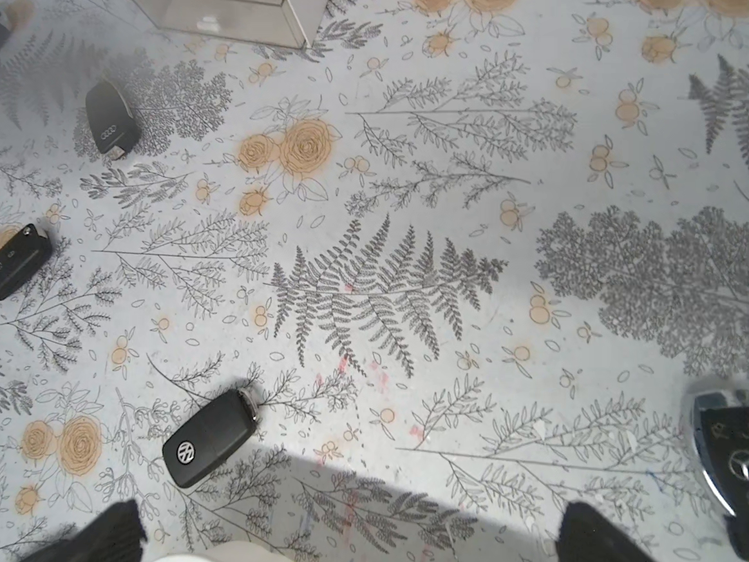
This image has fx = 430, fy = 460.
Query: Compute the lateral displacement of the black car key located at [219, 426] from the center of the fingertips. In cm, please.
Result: 8.5 to the left
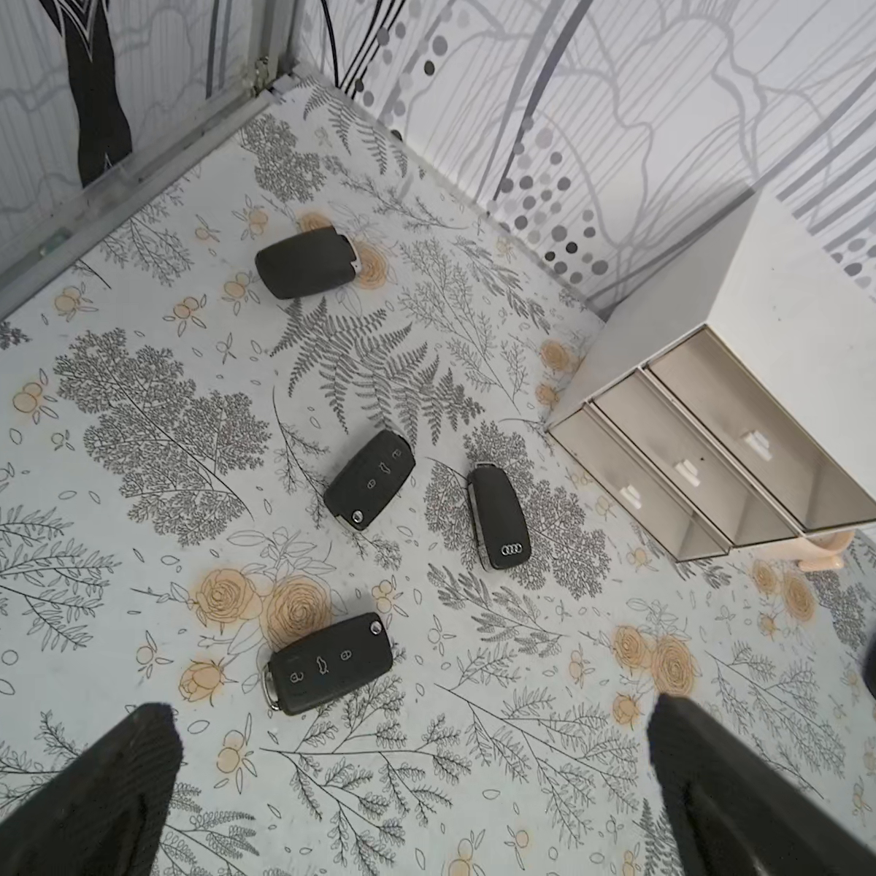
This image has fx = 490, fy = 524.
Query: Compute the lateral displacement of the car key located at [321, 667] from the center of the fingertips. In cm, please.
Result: 4.4 to the left
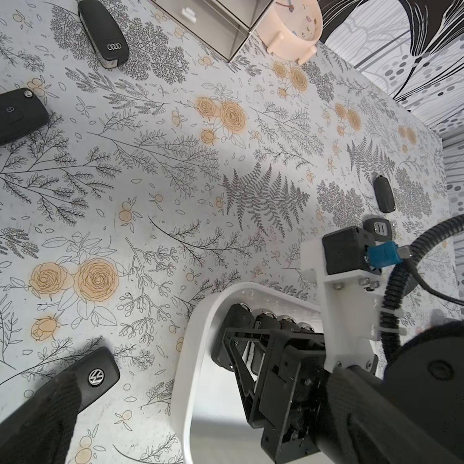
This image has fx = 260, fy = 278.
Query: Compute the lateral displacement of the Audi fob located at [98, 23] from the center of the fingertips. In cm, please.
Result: 10.5 to the left
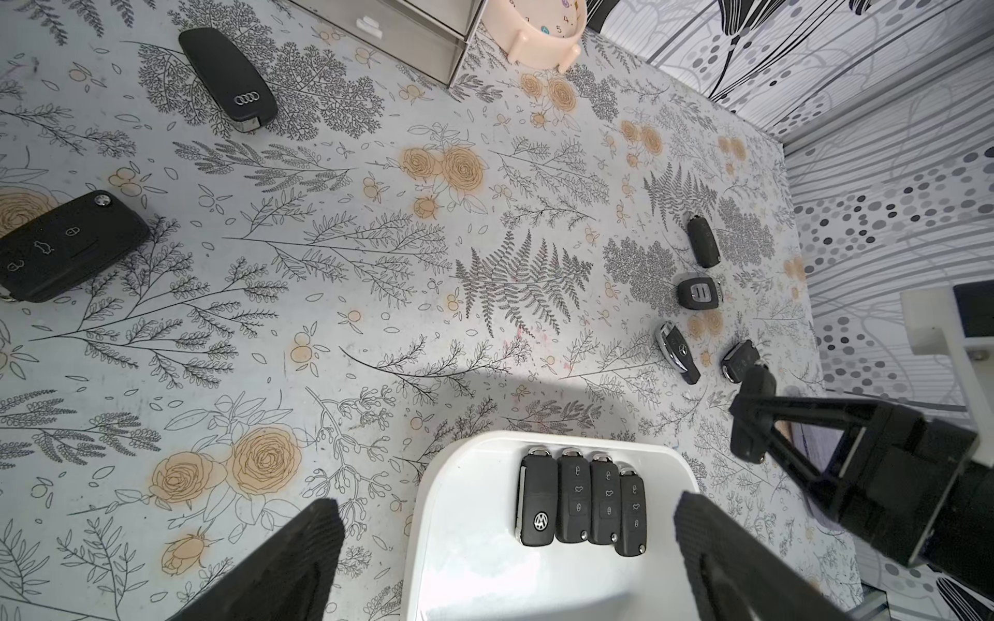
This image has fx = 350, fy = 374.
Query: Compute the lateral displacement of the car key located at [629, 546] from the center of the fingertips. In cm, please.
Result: 11.5 to the right
